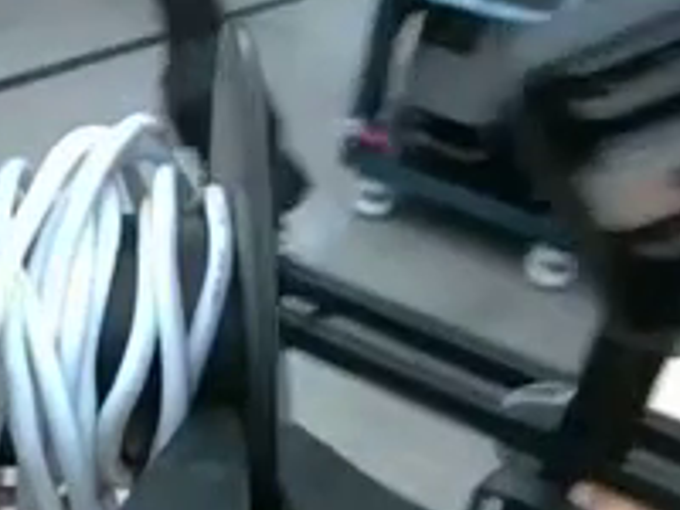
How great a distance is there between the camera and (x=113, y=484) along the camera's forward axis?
11.1 cm

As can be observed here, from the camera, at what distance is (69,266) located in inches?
4.41

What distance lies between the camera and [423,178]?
2.620m

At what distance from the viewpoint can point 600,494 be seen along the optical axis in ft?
2.015

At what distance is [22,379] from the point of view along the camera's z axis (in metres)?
0.107

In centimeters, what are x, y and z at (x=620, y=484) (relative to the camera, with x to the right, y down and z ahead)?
(14.4, 12.2, 61.5)

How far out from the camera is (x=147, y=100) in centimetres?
306.1

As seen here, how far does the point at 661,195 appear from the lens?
0.185m

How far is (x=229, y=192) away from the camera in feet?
0.381

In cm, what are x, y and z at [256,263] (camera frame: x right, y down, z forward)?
(-0.9, 0.1, 10.7)

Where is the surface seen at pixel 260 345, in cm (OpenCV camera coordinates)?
(-0.8, 0.8, 10.3)

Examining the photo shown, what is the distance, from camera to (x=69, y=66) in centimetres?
318.6
